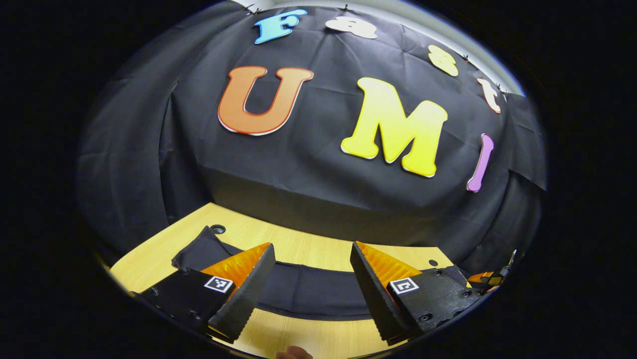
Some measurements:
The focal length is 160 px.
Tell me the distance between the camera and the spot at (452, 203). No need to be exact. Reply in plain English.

In this image, the depth of the spot at (452, 203) is roughly 446 mm.

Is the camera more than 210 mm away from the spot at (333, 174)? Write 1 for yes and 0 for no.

1

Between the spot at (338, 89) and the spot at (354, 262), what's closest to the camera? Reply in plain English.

Of the spot at (338, 89) and the spot at (354, 262), the one in front from the camera's view is the spot at (354, 262).

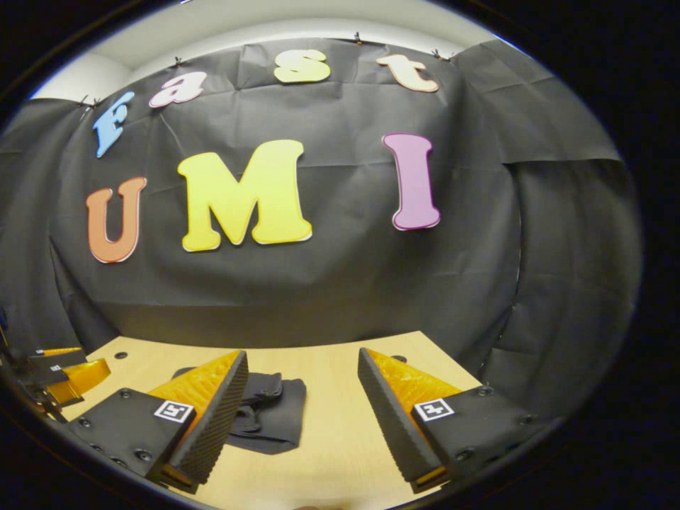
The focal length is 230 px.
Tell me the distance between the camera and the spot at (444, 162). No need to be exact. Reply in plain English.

In this image, the depth of the spot at (444, 162) is roughly 618 mm.

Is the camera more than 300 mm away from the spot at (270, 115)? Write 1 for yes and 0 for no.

1

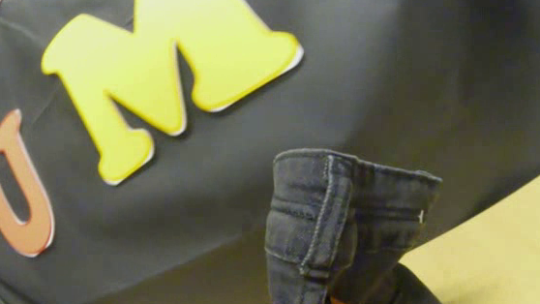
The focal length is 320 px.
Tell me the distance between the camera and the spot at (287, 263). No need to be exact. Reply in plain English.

In this image, the depth of the spot at (287, 263) is roughly 104 mm.

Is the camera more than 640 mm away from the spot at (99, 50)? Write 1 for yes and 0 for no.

0

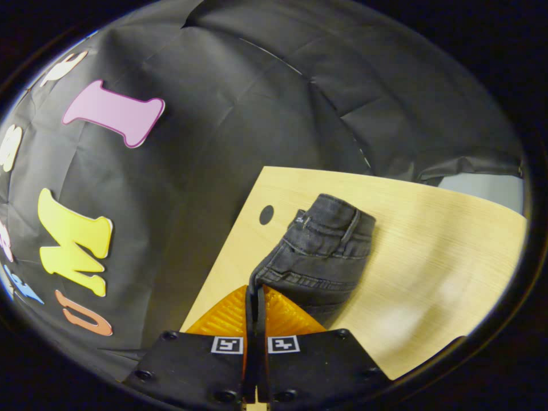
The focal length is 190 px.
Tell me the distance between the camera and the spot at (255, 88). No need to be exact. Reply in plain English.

In this image, the depth of the spot at (255, 88) is roughly 471 mm.

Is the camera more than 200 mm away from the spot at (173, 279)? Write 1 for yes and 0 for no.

1

